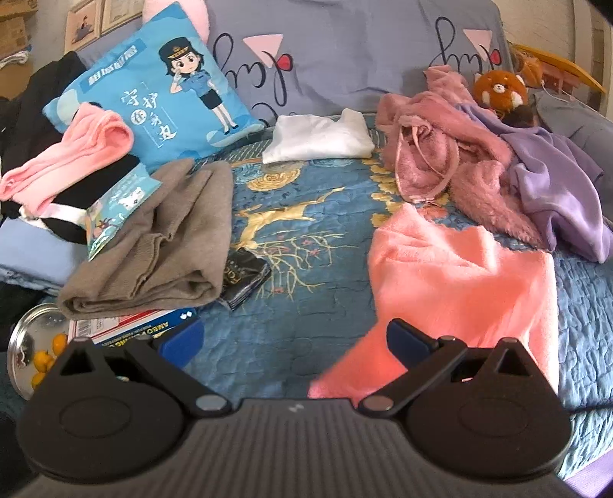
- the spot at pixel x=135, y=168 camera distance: 13 in
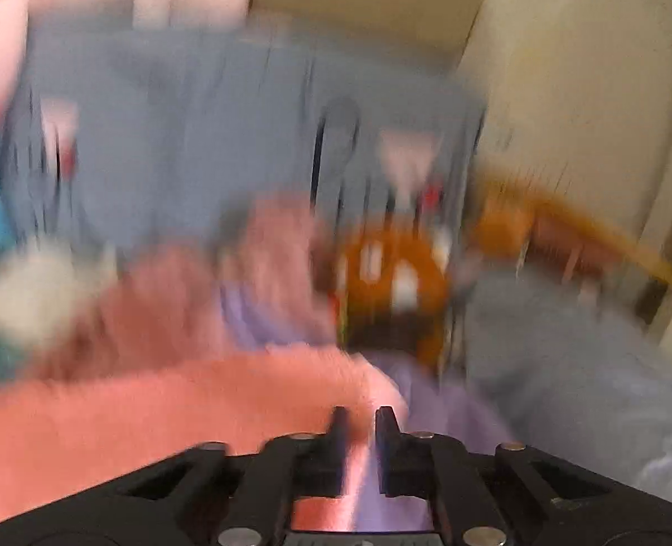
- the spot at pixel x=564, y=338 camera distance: 15 in
